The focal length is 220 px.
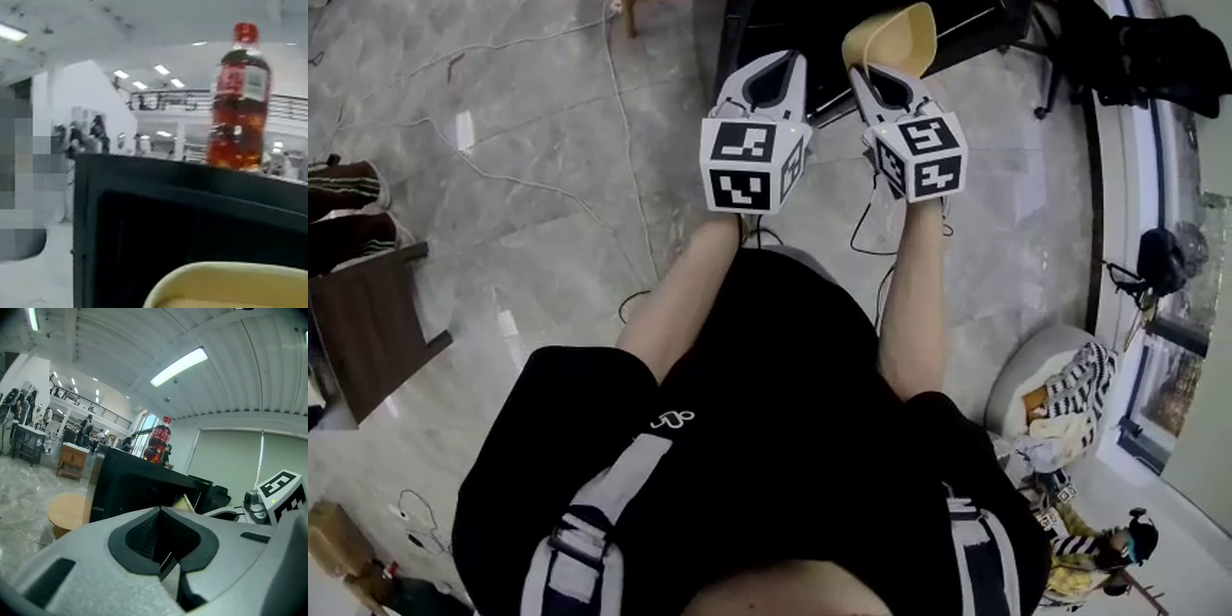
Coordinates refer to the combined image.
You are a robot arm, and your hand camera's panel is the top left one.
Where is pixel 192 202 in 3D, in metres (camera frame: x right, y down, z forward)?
(0.033, 0.040, 0.189)

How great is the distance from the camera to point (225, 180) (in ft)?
0.59

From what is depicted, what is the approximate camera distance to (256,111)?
0.821 ft

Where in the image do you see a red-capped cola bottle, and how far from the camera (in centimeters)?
[238,102], 24.8 centimeters

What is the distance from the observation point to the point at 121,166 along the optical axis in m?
0.23

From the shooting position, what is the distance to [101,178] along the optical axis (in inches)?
9.27

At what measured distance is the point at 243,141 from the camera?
0.816 ft

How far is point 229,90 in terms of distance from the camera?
253 millimetres

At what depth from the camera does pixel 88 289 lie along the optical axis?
0.23 metres

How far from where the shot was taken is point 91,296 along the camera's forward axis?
22.8 centimetres

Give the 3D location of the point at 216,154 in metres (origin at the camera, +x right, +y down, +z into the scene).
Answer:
(0.069, -0.001, 0.255)
